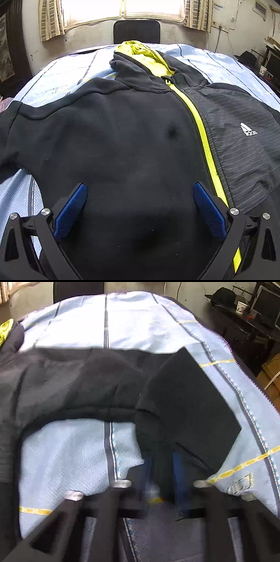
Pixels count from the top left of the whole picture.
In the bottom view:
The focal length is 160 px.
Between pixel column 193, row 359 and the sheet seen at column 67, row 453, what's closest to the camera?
the sheet seen at column 67, row 453

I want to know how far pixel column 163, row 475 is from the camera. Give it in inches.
roughly 4.3 in

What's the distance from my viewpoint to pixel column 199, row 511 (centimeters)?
roughly 6.1 cm

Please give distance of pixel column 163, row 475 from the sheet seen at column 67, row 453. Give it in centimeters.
roughly 8.3 cm

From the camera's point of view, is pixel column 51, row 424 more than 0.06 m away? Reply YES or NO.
YES

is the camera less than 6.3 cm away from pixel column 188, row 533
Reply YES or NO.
NO

